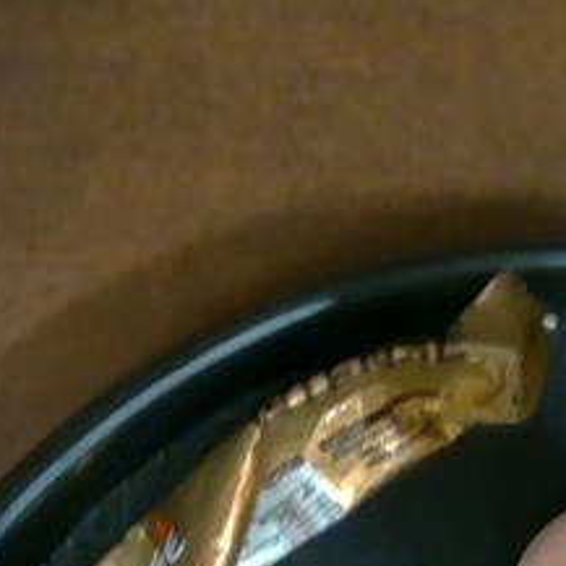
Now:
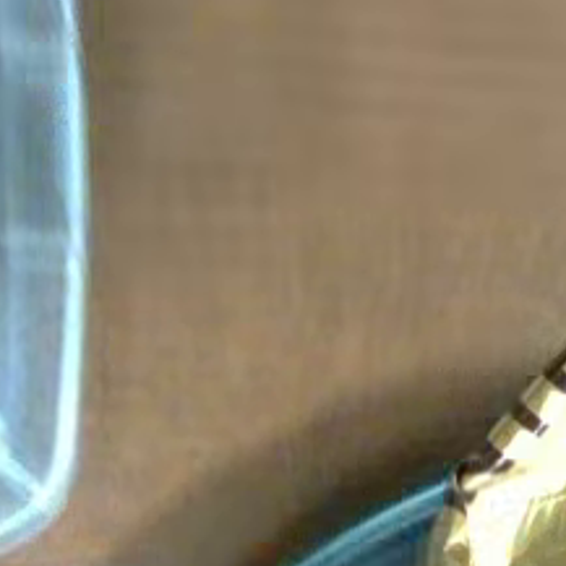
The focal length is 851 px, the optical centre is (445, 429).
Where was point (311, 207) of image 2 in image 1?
[173, 38]
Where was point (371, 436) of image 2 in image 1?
[236, 273]
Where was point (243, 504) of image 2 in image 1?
[102, 339]
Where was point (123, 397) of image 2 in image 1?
out of view
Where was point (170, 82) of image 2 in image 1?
out of view
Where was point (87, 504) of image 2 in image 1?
out of view
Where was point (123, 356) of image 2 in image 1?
out of view
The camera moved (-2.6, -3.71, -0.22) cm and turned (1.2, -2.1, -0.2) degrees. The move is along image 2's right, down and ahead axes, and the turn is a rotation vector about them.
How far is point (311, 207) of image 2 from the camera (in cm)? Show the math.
In image 1: (173, 38)
Lens distortion: small
With the camera's turn undone = (173, 38) rotated by (-1.2, 2.1, 0.2) degrees = (211, 63)
Disparity in y = 63 - 207 = -144 px
Pixels from centre = 63 - 429 = -366 px
Depth = (focal length * move down - pixels from centre * move ahead) / disparity = (851 * (-3.71) - (-366) * (-0.22)) / (-144) = (-3157.21 - 80.52) / (-144) = -3237.73 / (-144) = 22.5 cm
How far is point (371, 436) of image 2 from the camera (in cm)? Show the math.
In image 1: (236, 273)
Lens distortion: small
With the camera's turn undone = (236, 273) rotated by (-1.2, 2.1, 0.2) degrees = (270, 292)
Disparity in y = 292 - 436 = -144 px
Pixels from centre = 292 - 429 = -137 px
Depth = (focal length * move down - pixels from centre * move ahead) / disparity = (851 * (-3.71) - (-137) * (-0.22)) / (-144) = (-3157.21 - 30.14) / (-144) = -3187.35 / (-144) = 22.1 cm
